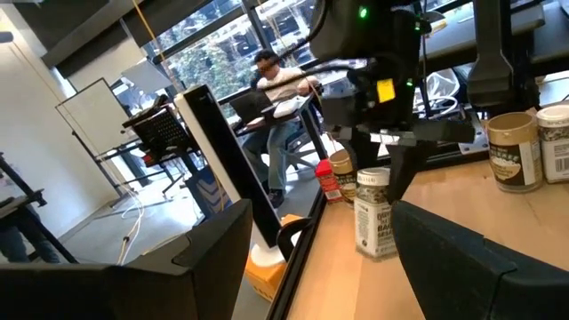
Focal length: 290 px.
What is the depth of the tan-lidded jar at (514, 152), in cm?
43.3
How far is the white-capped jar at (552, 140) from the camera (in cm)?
42.1
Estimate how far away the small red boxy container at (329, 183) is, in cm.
60.8
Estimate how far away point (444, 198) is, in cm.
48.8
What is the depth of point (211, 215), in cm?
283.0
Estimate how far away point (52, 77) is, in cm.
393.6
